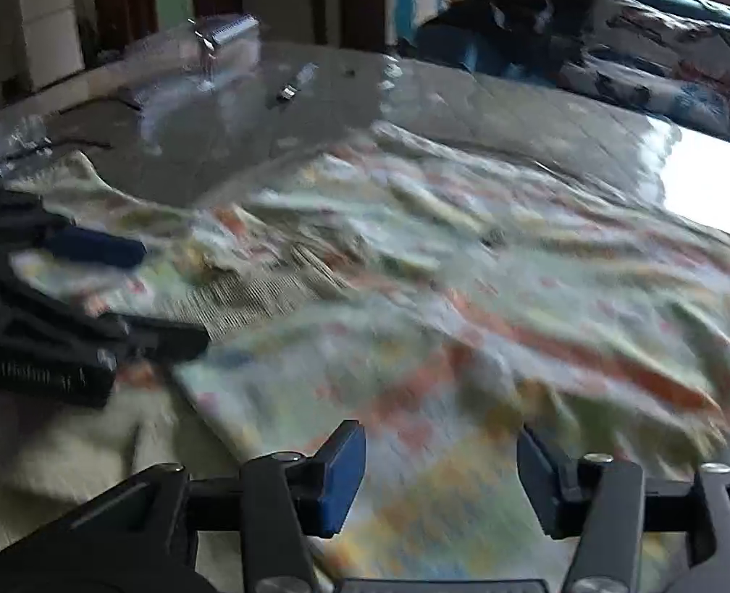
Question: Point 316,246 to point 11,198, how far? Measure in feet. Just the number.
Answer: 0.6

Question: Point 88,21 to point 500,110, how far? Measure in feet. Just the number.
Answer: 16.6

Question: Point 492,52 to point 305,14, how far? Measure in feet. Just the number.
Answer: 5.3

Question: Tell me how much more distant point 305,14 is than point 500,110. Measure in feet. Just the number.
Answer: 7.1

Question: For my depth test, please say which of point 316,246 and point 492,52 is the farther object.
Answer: point 492,52

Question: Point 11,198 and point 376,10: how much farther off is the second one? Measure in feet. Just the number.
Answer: 7.9

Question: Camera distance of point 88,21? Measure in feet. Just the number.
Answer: 13.3

